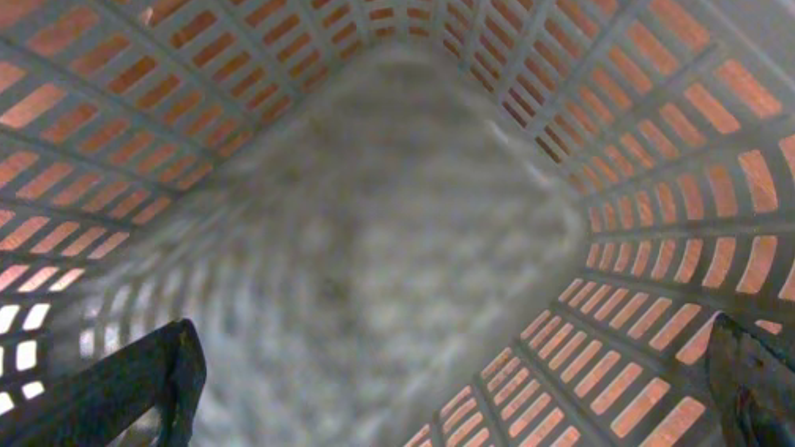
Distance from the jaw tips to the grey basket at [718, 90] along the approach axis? 4.6 inches.
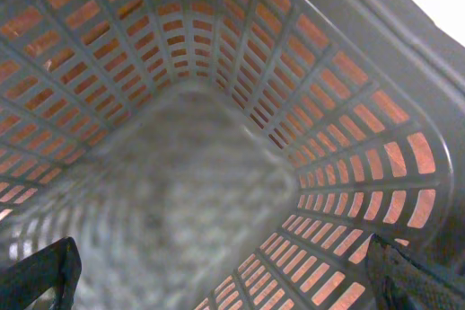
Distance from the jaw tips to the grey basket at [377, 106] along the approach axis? 4.4 inches.
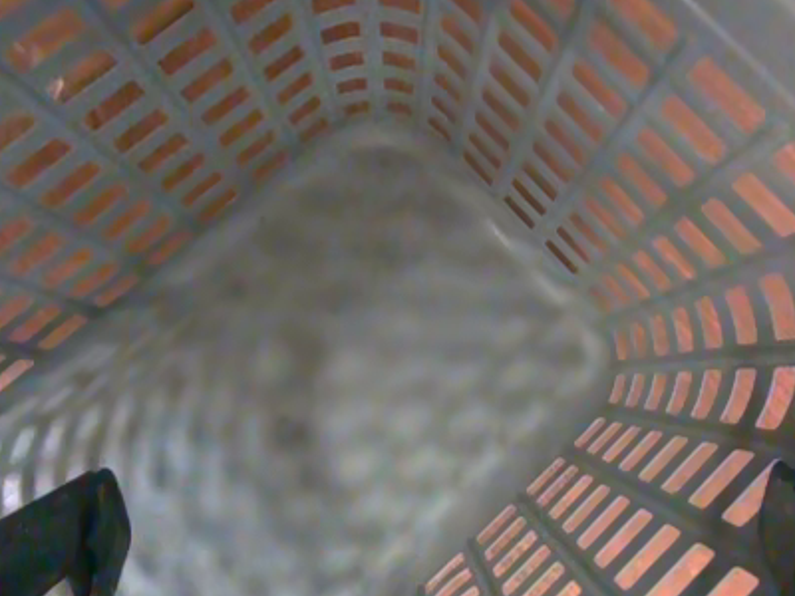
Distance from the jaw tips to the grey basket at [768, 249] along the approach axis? 5.1 inches.
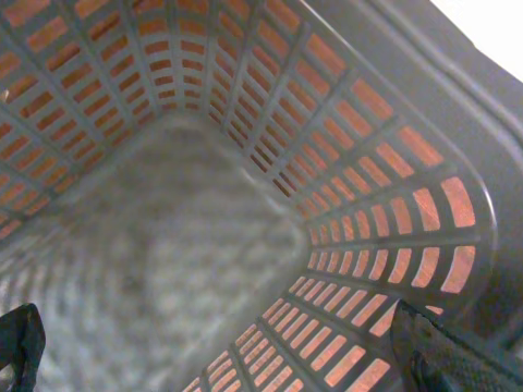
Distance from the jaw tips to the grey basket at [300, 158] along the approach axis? 8.2 inches.
